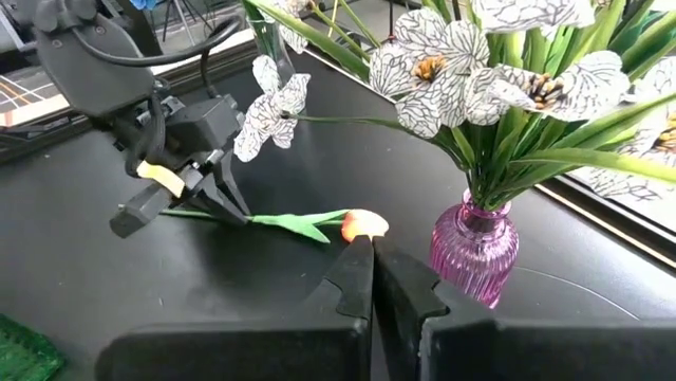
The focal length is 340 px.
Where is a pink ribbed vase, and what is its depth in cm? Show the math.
Position in the image: (475, 237)
Endpoints: (435, 228), (514, 261)
Apparent span = √((514 − 435)² + (261 − 228)²) = 86 px
True span ≈ 5.7 cm
Depth = focal length × true span ÷ apparent span = 340 × 5.7 ÷ 86 = 22.5 cm
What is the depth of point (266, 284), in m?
0.338
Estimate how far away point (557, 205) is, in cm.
37.7
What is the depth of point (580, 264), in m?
0.327
